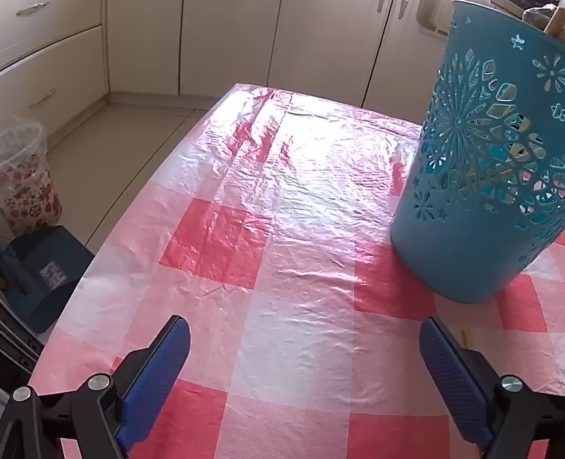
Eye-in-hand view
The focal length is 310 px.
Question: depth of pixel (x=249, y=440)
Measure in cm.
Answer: The camera is 10.5 centimetres from pixel (x=249, y=440).

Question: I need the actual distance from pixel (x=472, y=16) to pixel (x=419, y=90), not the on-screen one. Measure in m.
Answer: Looks like 1.092 metres.

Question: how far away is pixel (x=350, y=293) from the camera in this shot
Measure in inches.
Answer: Roughly 6.6 inches from the viewpoint.

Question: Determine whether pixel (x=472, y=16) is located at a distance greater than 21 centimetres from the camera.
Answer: No

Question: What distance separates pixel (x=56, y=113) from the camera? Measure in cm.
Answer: Maybe 87.5 centimetres.

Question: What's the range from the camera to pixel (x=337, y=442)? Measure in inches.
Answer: I'd estimate 4.3 inches.

